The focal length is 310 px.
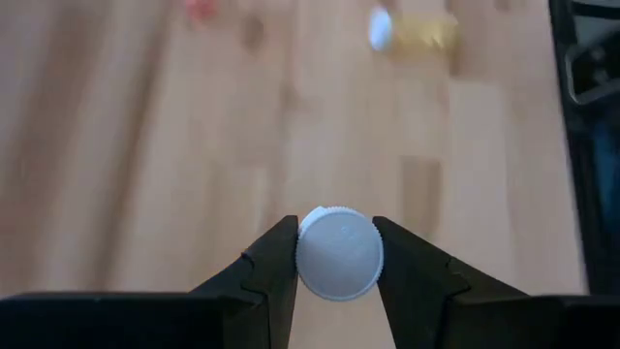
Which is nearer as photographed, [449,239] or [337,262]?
[337,262]

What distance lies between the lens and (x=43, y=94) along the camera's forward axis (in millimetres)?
216

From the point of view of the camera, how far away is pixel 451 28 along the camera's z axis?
0.256m

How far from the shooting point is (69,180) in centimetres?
20.3

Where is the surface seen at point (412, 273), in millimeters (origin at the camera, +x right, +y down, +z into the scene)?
(24, 23, 74)

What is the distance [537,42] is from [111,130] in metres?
0.339

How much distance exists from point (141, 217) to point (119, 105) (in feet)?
0.270

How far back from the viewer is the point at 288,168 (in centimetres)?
21.8

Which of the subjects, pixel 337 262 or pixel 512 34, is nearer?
pixel 337 262

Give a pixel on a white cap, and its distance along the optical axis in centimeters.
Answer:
(338, 253), 8.5 centimeters

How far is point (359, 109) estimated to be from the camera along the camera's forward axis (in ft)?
0.763

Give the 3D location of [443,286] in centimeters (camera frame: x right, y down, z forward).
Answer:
(2.6, 2.2, 6.2)

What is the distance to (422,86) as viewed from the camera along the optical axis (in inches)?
9.50

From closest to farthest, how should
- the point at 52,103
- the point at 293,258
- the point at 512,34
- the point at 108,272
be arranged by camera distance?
the point at 293,258 < the point at 108,272 < the point at 52,103 < the point at 512,34

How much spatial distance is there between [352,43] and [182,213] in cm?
17.8

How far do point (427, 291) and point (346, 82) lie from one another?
19.4cm

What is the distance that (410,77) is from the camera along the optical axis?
243mm

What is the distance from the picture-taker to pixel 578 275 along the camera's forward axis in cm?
21.6
